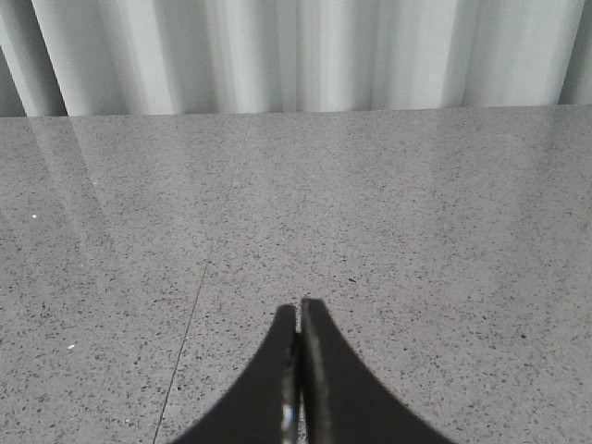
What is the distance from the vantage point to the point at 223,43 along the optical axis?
0.646 metres

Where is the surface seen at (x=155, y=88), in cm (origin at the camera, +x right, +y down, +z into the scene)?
(-20.0, -17.9, 66.6)

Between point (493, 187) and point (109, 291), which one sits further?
point (493, 187)

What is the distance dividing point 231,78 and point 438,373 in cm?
51.2

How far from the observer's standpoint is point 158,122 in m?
0.661

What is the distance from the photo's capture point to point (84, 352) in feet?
1.057

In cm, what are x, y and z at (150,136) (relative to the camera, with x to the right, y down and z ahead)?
(-19.4, -10.2, 62.2)

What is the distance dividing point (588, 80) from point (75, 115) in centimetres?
75.1

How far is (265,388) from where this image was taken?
0.248ft

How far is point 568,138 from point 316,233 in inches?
14.52

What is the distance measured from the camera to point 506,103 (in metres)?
0.671

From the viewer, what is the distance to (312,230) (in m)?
0.430

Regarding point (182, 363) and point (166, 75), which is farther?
point (166, 75)

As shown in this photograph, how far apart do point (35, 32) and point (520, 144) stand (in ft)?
2.189

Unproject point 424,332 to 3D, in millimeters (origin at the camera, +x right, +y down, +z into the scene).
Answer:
(93, 86, 325)

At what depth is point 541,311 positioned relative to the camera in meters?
0.339

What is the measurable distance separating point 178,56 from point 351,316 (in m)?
0.465

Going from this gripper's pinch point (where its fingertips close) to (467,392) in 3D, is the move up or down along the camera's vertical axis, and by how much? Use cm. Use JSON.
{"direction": "down", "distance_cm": 8.1}

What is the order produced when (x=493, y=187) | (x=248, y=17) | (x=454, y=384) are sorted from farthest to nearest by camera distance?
(x=248, y=17) > (x=493, y=187) > (x=454, y=384)

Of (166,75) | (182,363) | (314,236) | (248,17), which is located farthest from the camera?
(166,75)

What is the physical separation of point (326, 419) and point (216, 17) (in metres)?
0.641

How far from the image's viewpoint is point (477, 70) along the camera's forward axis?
65.8cm

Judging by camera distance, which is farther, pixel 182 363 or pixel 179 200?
pixel 179 200

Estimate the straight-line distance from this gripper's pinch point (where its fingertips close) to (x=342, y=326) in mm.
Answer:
225

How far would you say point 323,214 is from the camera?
45.3 cm

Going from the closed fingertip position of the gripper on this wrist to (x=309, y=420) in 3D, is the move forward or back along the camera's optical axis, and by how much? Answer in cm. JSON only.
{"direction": "back", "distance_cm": 2.6}

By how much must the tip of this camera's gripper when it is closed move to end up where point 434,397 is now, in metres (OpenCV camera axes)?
(0.084, 0.083, 0.168)
